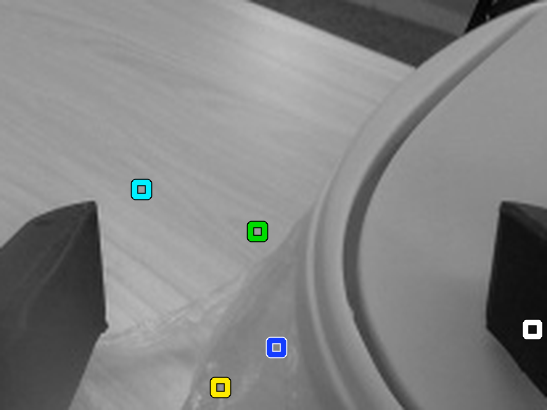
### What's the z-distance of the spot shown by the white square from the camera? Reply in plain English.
90 millimeters, roughly.

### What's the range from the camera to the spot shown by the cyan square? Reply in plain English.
The camera is 324 millimeters from the spot shown by the cyan square.

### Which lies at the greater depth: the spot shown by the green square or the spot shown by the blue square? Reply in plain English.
The spot shown by the green square.

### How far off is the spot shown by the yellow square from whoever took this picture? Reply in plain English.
Roughly 250 millimeters from the viewpoint.

